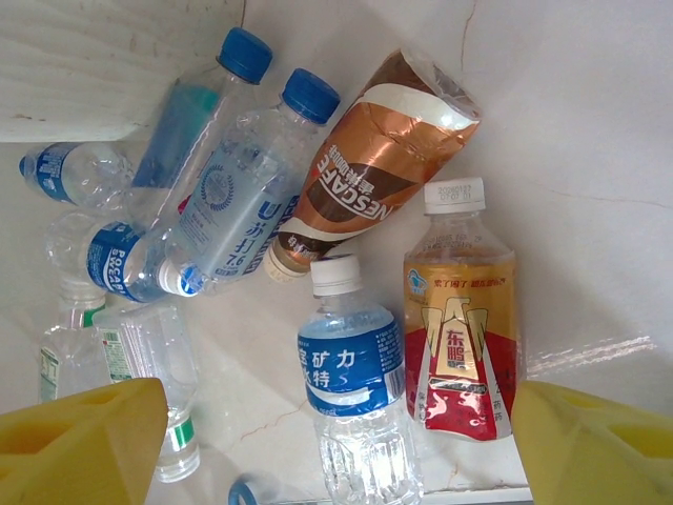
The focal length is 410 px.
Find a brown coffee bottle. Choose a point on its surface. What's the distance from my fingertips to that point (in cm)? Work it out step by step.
Where the fingertips would meet: at (340, 400), depth ≈ 9.4 cm
Brown coffee bottle: at (368, 179), depth ≈ 20.8 cm
Ahead = object depth − fingertip depth = 20.8 − 9.4 = 11.4 cm
Right of the fingertips ≈ 1.6 cm
Down from the fingertips ≈ -7.0 cm
Total distance = √(ahead² + right² + down²) = √(11.4² + 1.6² + (-7.0)²) = 13.5 cm
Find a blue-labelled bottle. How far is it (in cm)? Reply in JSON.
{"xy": [352, 389], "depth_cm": 23.0}
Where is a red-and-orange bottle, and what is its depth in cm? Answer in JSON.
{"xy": [457, 326], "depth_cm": 19.9}
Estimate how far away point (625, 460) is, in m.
0.061
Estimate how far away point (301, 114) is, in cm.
23.9
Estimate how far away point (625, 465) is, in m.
0.060
